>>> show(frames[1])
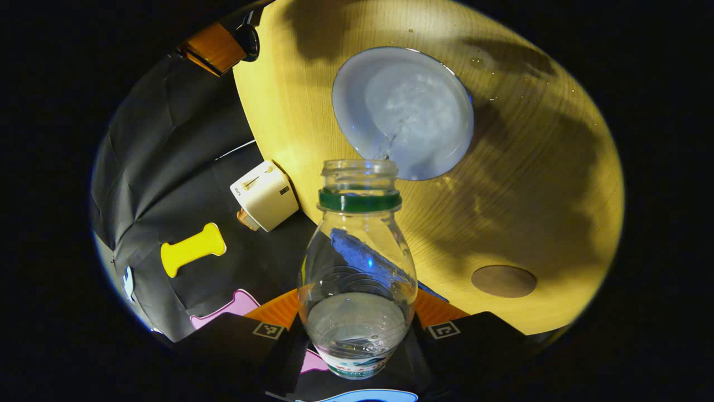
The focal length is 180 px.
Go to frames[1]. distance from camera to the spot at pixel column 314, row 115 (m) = 0.21
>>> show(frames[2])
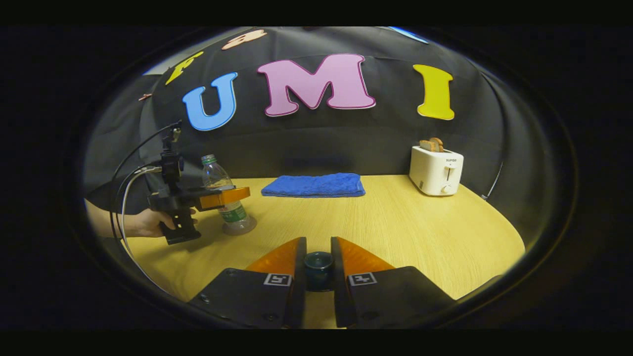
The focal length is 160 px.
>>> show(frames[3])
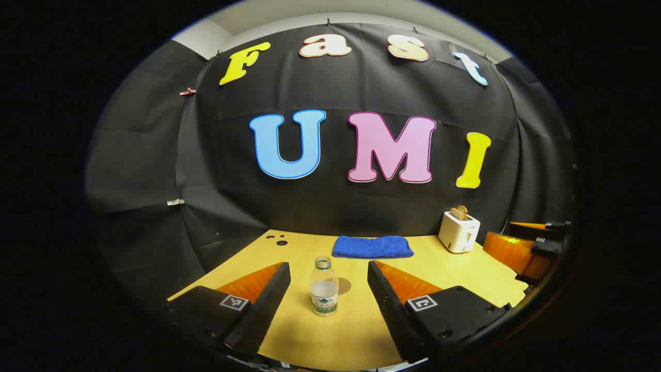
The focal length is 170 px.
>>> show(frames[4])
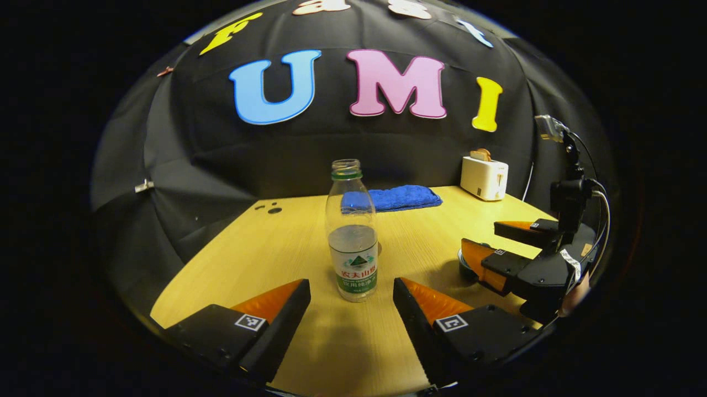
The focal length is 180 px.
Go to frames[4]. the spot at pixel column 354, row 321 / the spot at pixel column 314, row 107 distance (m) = 0.63
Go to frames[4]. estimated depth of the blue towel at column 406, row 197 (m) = 0.57
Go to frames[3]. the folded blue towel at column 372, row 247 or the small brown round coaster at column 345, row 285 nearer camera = small brown round coaster
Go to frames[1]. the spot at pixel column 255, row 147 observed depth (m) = 0.61
